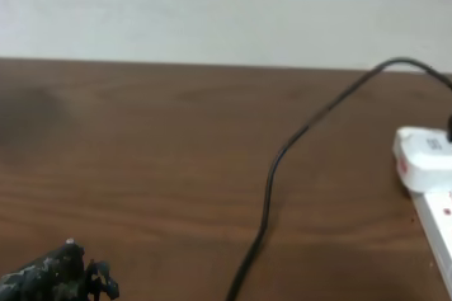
the white adapter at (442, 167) depth estimate:
33.4 centimeters.
the white adapter horizontal offset from tool tip:
12.7 centimeters right.
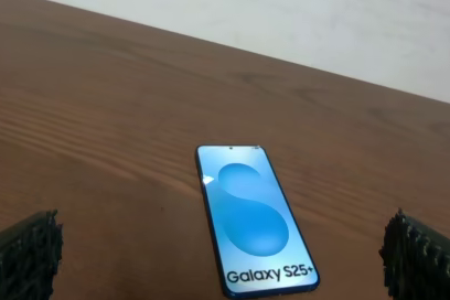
the phone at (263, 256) depth estimate:
27.3 centimeters.
the phone horizontal offset from tool tip:
2.9 centimeters right.
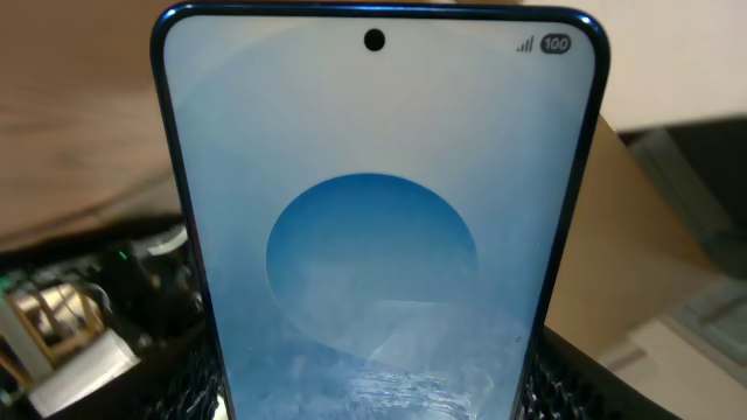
the phone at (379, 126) depth estimate:
6.8 centimeters.
